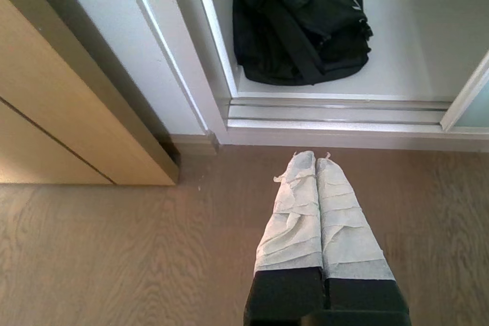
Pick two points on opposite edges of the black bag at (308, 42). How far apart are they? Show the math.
Actual size ≈ 33.5 cm
Edge pixels: (234, 42), (366, 42)
Size in the image = 366 − 234 = 132 px
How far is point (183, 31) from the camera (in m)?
0.497
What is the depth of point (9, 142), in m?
0.585
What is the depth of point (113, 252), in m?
0.722
